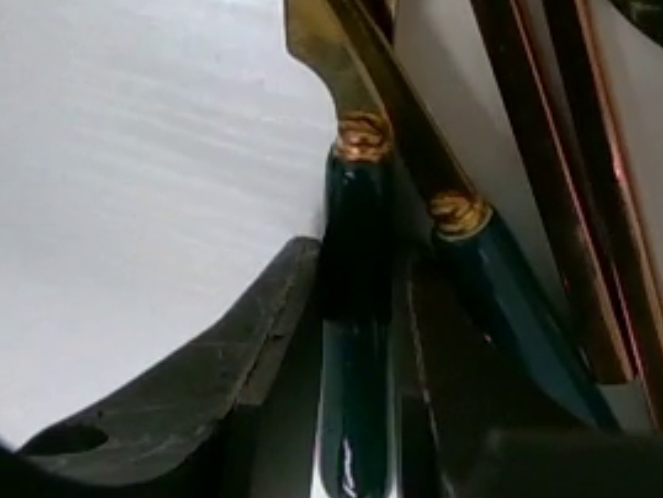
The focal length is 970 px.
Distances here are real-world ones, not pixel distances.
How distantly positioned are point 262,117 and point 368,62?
2.6 cm

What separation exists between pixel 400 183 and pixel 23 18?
0.062 metres

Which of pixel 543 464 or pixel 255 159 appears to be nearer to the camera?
pixel 543 464

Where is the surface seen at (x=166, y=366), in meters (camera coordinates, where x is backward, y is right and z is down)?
(-0.098, -0.016, 0.011)

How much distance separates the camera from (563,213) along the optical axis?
13.0 centimetres

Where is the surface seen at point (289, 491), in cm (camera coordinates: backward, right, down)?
(-10.7, -0.4, 2.6)

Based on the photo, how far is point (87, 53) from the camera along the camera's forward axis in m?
0.145

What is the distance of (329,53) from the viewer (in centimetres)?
12.4

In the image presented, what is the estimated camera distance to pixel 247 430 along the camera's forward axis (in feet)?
0.265

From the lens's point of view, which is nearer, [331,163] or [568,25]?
[568,25]

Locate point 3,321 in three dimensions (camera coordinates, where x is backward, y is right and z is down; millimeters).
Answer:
(-196, -64, 14)

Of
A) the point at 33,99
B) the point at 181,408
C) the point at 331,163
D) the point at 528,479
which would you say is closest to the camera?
the point at 528,479

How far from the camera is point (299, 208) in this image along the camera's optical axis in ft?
0.502

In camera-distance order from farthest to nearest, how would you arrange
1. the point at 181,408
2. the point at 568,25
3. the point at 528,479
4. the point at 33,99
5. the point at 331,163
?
the point at 33,99
the point at 331,163
the point at 568,25
the point at 181,408
the point at 528,479

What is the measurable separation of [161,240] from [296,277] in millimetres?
49

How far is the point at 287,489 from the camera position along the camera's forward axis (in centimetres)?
10.5

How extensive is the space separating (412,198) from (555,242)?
21 mm

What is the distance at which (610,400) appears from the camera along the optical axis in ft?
0.500

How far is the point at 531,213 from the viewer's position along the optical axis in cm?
13.9

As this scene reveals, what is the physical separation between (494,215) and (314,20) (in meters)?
0.037

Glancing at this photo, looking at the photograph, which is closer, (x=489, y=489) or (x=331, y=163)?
(x=489, y=489)

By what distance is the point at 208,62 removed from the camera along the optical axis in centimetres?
14.0

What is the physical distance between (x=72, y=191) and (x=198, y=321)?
1.28 inches
